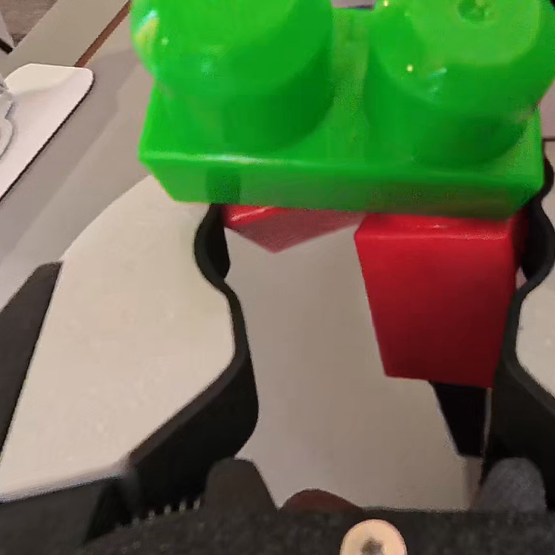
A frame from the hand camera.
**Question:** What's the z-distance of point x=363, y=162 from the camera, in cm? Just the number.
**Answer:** 7.5

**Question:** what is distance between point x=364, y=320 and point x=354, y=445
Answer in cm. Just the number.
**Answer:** 5.2

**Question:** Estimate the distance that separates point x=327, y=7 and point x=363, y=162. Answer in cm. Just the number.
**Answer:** 2.2

